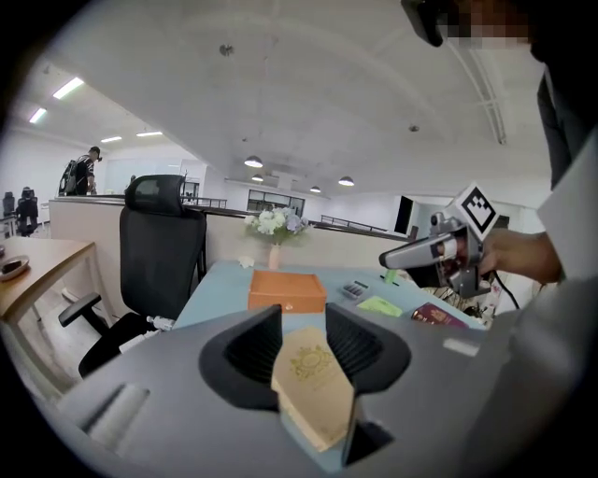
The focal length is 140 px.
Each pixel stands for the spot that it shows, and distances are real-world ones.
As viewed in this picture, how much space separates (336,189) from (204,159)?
5.484 m

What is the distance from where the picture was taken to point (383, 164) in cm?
380.2

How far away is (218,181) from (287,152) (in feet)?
9.985

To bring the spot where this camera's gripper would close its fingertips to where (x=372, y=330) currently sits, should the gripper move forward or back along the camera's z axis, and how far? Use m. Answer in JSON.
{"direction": "back", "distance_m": 0.051}

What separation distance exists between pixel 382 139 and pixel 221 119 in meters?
4.397

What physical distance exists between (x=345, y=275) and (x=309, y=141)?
440.6 cm

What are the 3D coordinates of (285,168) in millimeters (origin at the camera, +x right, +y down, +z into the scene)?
(-662, -2987, 5840)

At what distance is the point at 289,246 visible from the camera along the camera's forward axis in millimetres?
760

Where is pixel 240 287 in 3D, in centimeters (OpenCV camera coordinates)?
(-22.7, 19.5, 49.1)

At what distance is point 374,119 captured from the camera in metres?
2.444

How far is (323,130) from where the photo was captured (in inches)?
127.13

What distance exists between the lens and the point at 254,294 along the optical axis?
37.4cm

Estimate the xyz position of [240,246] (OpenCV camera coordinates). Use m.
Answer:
(-0.306, 0.052, 0.684)

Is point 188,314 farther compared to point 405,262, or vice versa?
point 188,314

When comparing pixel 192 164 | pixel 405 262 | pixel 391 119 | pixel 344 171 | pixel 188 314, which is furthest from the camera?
pixel 344 171

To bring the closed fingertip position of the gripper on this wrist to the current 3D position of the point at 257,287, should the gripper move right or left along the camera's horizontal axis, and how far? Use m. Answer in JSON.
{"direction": "left", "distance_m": 0.139}

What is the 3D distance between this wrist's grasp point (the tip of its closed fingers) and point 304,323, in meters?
0.342

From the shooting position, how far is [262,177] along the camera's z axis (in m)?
5.886

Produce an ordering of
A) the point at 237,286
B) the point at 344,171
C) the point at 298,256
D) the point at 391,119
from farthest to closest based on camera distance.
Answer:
the point at 344,171, the point at 391,119, the point at 298,256, the point at 237,286

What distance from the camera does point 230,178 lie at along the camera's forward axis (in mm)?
6046

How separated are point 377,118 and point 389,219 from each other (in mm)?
3066

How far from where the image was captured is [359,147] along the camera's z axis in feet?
12.086

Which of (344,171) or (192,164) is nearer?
(192,164)

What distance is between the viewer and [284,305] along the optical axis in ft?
1.307

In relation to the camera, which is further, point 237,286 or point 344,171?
point 344,171

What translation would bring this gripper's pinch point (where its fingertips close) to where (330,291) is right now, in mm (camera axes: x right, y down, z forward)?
(122, 191, 469)

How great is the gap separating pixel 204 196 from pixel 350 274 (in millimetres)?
5283
